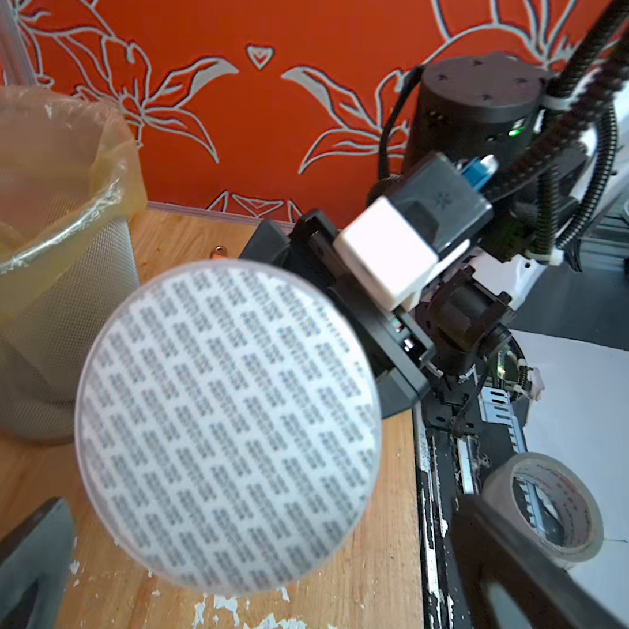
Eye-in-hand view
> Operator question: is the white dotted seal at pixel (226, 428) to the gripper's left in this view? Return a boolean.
True
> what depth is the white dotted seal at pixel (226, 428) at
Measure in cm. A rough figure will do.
Roughly 12 cm
